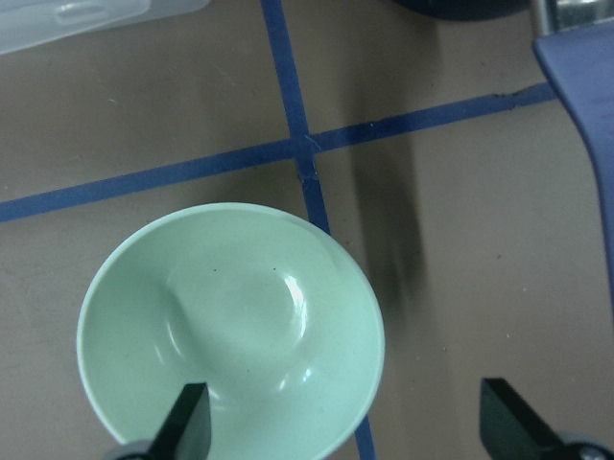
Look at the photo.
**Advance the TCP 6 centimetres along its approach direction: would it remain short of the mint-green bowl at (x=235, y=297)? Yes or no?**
yes

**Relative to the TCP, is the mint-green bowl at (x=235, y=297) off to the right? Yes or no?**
no

